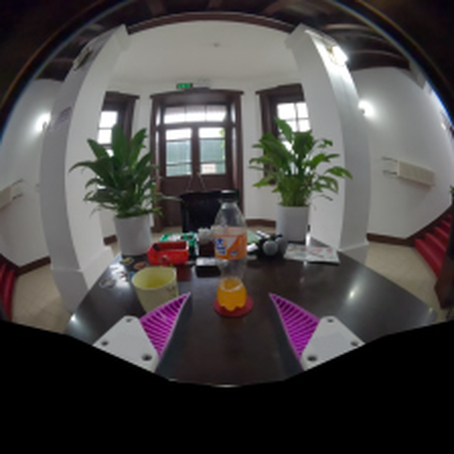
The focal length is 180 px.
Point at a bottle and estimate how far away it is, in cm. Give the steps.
Pixel: (230, 230)
Edges: (215, 251), (246, 251)
Apparent size = 246 - 215 = 31 px
Physical size: about 5.4 cm
Distance = focal length * physical size / apparent size = 180 * 5.4 / 31 = 31.4 cm
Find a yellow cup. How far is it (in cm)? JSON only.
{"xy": [157, 288], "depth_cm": 28.3}
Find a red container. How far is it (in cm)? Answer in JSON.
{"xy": [177, 252], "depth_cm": 56.4}
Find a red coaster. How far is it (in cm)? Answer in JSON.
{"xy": [238, 313], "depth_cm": 34.0}
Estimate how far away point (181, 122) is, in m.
3.277
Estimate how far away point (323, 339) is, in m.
0.067
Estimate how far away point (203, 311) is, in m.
0.355
